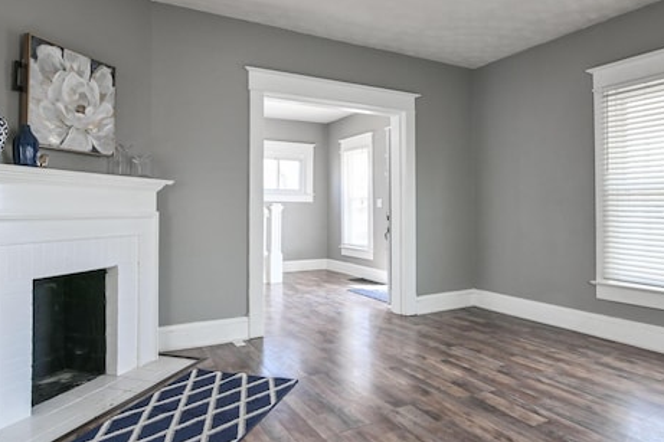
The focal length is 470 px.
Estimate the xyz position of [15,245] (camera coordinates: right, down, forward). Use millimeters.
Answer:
(-1527, 115, 2321)

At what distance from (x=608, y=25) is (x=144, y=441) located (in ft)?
14.4

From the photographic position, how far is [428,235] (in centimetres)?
487

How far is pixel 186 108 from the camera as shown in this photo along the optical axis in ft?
12.0

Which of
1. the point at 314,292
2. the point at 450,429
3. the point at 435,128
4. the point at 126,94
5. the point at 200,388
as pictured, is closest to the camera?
the point at 450,429

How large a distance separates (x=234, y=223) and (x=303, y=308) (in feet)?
5.16

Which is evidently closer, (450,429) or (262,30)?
(450,429)

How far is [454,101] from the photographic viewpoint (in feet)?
16.5

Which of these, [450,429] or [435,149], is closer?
[450,429]

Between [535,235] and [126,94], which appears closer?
[126,94]

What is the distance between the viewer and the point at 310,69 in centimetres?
415

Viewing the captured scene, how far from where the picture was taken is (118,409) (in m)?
2.51

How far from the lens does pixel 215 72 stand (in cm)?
374

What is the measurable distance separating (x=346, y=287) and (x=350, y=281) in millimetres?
511

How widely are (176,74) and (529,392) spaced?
3299mm

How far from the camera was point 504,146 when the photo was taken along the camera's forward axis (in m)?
4.75

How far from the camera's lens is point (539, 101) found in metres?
4.36

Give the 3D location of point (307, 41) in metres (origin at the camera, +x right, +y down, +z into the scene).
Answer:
(-0.21, -1.62, 4.14)

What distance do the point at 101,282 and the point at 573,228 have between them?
3772mm

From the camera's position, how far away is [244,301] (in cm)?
390

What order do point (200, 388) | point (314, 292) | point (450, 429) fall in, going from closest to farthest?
point (450, 429)
point (200, 388)
point (314, 292)

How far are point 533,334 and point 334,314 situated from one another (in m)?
1.87

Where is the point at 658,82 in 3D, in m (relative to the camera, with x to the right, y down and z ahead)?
(2.46, -1.04, 3.37)
